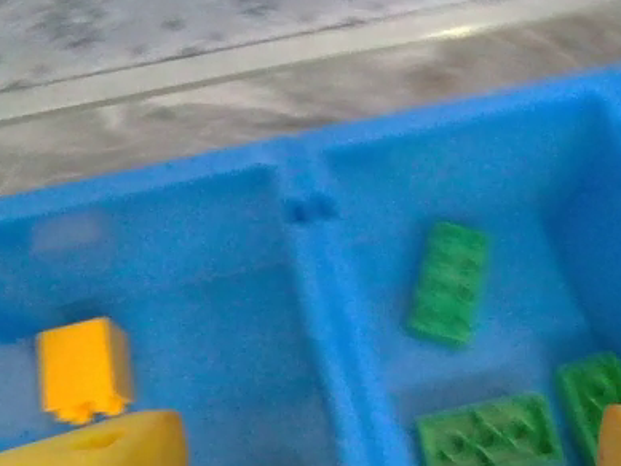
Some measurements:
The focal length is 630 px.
From the camera's point of view, which way should the gripper move to reach the yellow-orange lego near (x=83, y=355), right or left?
Answer: left
Would a small move of the gripper to the camera's right take it farther from the yellow-orange lego near (x=83, y=355)?
Answer: yes
